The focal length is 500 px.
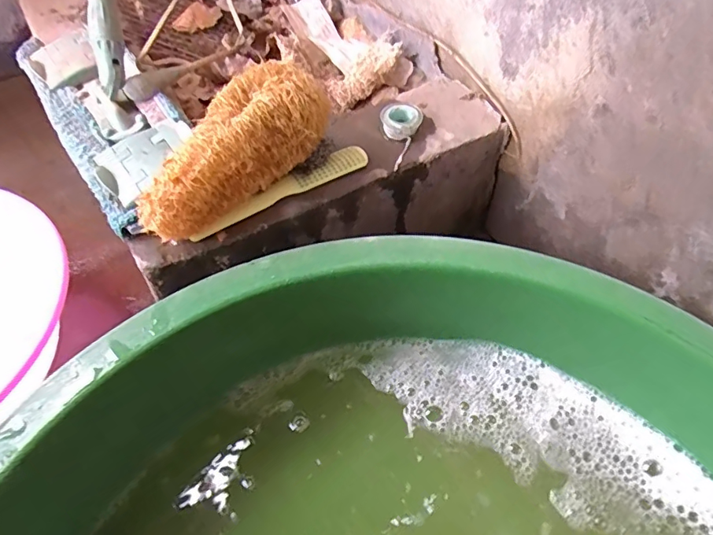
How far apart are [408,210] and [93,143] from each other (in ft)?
1.212

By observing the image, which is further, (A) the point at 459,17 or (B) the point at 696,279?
(A) the point at 459,17

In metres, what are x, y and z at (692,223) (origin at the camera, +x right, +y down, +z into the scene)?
(0.311, -0.040, 0.460)

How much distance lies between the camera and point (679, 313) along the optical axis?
1.436 feet

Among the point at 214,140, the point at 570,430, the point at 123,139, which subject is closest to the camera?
the point at 214,140

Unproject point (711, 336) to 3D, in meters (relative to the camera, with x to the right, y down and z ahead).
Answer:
(0.304, 0.059, 0.425)

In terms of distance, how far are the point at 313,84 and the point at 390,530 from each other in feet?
1.373

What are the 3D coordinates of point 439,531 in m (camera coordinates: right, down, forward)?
(0.073, 0.234, 0.440)

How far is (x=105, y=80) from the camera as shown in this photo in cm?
56.1

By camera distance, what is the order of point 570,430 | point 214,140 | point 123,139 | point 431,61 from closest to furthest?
point 214,140
point 570,430
point 123,139
point 431,61

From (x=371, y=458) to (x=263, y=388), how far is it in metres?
0.134

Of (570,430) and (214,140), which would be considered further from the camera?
(570,430)

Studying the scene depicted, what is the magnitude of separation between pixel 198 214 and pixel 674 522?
0.503 m

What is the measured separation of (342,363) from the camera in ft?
1.762

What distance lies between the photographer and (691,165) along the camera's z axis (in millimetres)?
440

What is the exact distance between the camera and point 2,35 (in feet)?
3.318

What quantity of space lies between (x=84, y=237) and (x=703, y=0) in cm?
79.2

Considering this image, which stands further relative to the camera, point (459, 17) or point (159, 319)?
point (459, 17)

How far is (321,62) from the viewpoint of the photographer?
75.3 cm

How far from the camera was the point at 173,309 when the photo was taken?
0.448 metres

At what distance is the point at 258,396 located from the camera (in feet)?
1.712

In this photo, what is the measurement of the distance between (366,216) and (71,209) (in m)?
0.499

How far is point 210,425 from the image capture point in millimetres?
507
